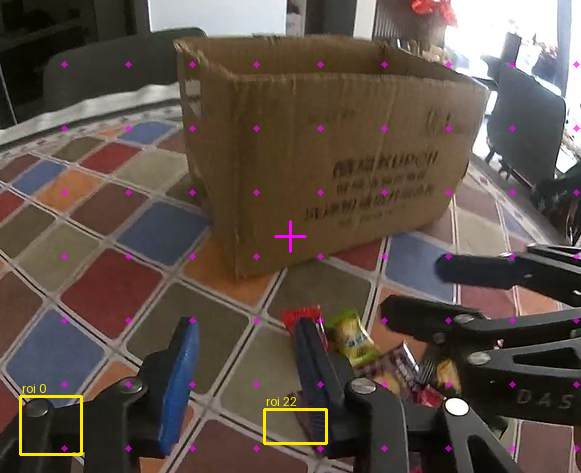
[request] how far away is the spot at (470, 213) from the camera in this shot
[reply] Around 34.5cm
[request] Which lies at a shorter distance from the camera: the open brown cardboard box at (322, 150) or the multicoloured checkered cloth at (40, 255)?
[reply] The open brown cardboard box
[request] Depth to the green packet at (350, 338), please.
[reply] Around 20.1cm
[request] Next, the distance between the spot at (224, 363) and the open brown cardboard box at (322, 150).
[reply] Around 14.7cm
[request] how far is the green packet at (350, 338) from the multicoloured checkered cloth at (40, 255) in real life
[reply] Around 27.7cm
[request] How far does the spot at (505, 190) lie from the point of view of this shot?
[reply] Around 40.0cm
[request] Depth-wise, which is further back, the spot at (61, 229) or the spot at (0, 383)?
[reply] The spot at (61, 229)
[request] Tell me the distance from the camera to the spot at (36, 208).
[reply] Around 27.5cm
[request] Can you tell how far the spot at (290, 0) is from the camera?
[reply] Around 298.8cm
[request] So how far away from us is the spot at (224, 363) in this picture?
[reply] Around 19.4cm
